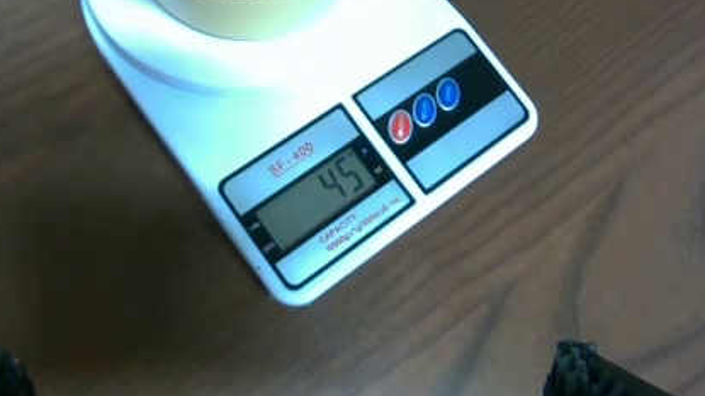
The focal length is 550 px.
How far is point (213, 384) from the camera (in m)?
0.225
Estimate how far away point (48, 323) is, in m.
0.231
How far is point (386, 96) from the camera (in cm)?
25.2
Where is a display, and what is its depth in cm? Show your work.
Position in the image: (338, 182)
Edge pixels: (269, 230), (364, 165)
Apparent size = sqrt((364 - 269)^2 + (230 - 165)^2) = 115 px
Real size: about 5.1 cm
Distance = focal length * real size / apparent size = 550 * 5.1 / 115 = 24.4 cm
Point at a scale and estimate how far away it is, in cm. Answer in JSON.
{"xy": [330, 126], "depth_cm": 24.5}
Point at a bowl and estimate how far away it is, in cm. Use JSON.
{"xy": [228, 16], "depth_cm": 20.6}
